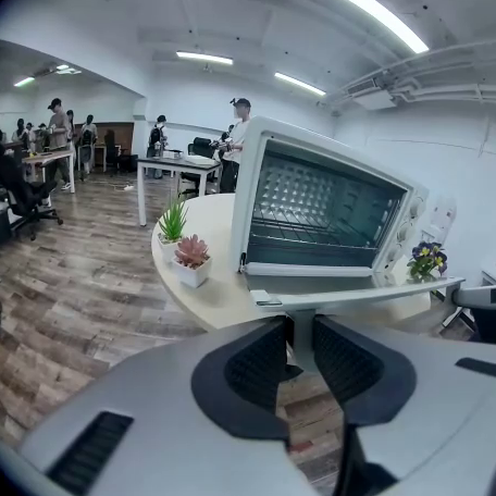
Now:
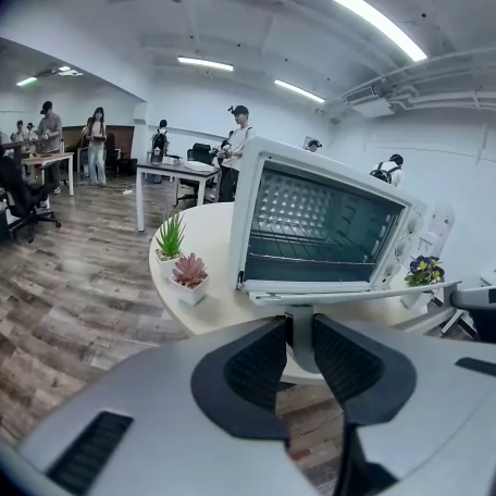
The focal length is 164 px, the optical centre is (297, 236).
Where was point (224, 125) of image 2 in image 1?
[224, 120]
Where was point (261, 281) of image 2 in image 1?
[264, 264]
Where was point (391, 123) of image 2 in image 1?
[392, 116]
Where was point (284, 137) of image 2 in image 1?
hidden
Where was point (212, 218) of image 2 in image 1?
[214, 207]
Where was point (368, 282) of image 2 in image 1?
[370, 267]
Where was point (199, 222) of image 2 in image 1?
[201, 211]
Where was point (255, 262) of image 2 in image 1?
[257, 246]
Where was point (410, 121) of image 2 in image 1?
[412, 113]
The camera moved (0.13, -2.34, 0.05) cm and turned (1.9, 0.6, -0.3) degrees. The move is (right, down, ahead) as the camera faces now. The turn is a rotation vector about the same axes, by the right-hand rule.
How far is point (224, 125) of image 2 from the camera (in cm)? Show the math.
Match in image 1: (224, 120)
Lens distortion: too large to triangulate
Estimated depth ≈ 367.9 cm
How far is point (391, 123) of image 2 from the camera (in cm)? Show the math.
Match in image 1: (392, 116)
Lens distortion: too large to triangulate
Estimated depth ≈ 289.9 cm
